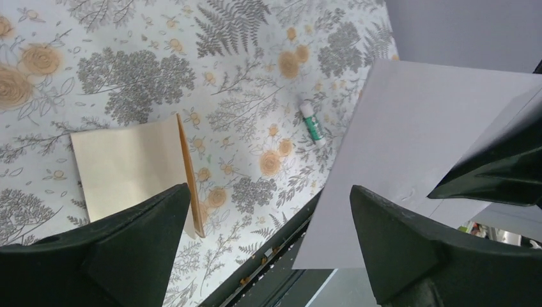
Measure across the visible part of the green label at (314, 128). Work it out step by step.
Physical size ~ 4.6 cm
Edge pixels: (310, 116), (318, 139)
Apparent size = sqrt((318 - 310)**2 + (139 - 116)**2) = 24 px
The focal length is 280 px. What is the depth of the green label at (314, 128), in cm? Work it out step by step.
Depth = focal length * physical size / apparent size = 280 * 4.6 / 24 = 53.7 cm
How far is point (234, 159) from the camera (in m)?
0.412
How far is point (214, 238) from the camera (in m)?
0.393
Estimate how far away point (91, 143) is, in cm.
29.9
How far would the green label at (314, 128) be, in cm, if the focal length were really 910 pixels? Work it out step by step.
Depth = focal length * physical size / apparent size = 910 * 4.6 / 24 = 174.4 cm
